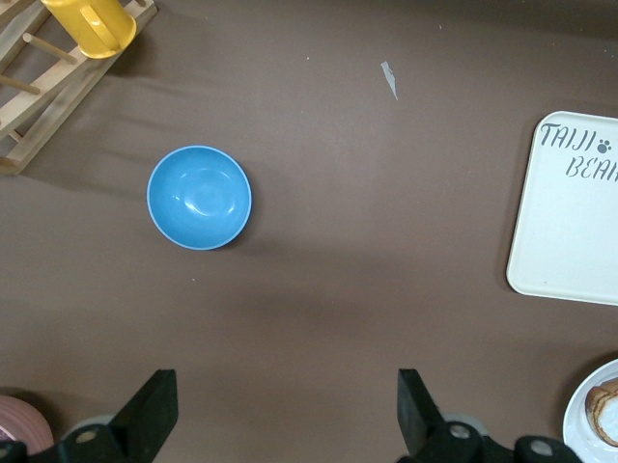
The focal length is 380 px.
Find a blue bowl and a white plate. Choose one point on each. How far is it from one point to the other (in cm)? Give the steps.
Blue bowl: at (198, 195), depth ≈ 52.3 cm
White plate: at (565, 243), depth ≈ 54.8 cm
Difference across the image ≈ 53.7 cm
Depth difference = 54.8 − 52.3 = 2.5 cm
Straight-line distance = √(difference across the image² + depth difference²) = √(53.7² + 2.5²) = 53.8 cm
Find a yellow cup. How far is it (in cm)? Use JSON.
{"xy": [99, 24], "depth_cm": 40.8}
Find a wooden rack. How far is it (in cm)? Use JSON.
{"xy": [63, 86], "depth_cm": 46.3}
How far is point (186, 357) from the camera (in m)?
0.569
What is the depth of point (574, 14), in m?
0.507
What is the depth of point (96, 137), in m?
0.523
